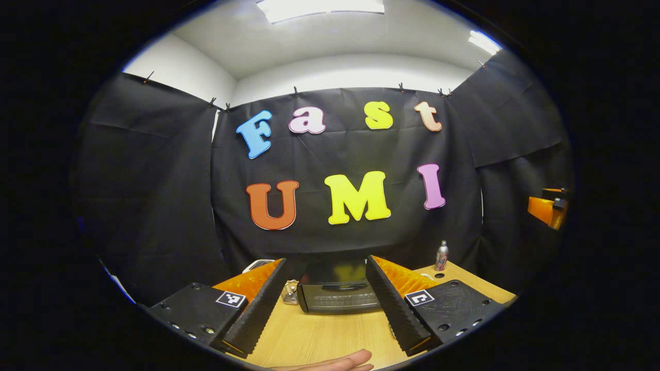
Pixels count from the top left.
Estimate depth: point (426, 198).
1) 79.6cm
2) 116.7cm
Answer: 1
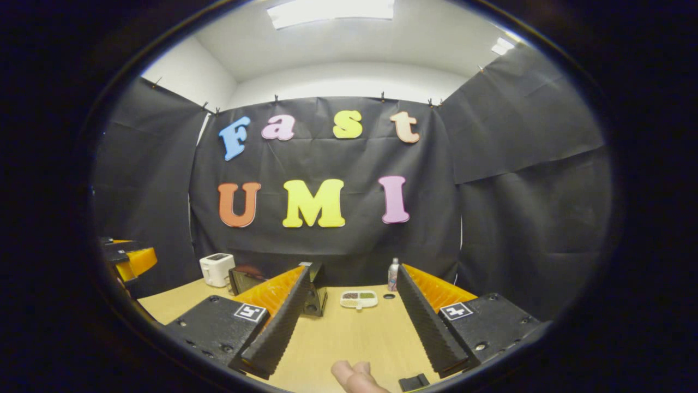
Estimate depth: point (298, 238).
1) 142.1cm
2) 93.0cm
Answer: 2
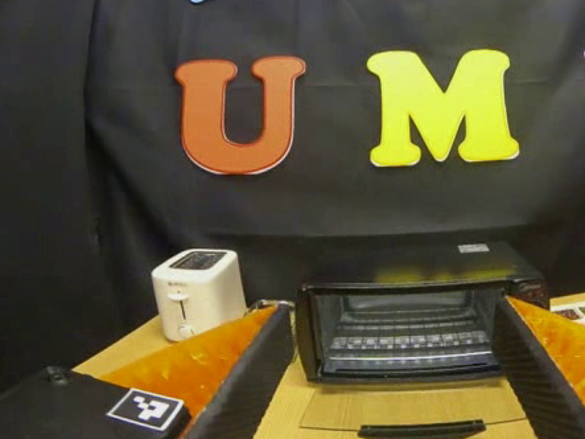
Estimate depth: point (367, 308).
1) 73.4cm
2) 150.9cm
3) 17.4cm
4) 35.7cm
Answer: 1
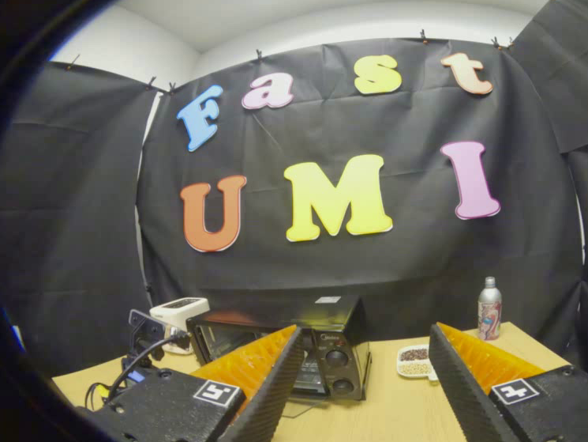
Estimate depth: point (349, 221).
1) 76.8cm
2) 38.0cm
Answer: 1
